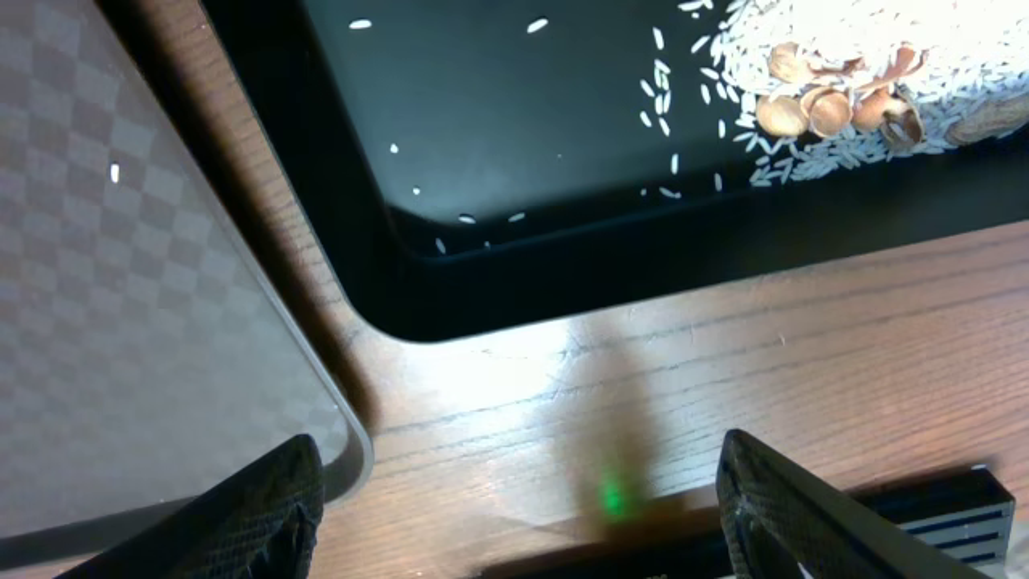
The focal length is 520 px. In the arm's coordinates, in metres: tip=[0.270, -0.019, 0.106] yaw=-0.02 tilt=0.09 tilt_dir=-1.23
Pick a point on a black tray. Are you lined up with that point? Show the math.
Black tray: at (505, 106)
Where the gripper would land: (501, 225)
Offset right in the image ≈ 0.001 m
Offset up in the image ≈ 0.044 m
Image right, in the arm's axes = (cos(yaw), sin(yaw)) = (cos(-0.02), sin(-0.02)) = (1.000, -0.020)
Image up, in the arm's axes = (-sin(yaw), cos(yaw)) = (0.020, 1.000)
Move = offset right * image right + offset up * image up = 0.001 * (1.000, -0.020) + 0.044 * (0.020, 1.000) = (0.002, 0.044) m
Target = tip + move = (0.270, -0.019) + (0.002, 0.044) = (0.272, 0.025) m
Length of the move = sqrt(0.002^2 + 0.044^2) = 0.044 m
Lined up (within 0.02 m)? 0.044 >= 0.02, so no
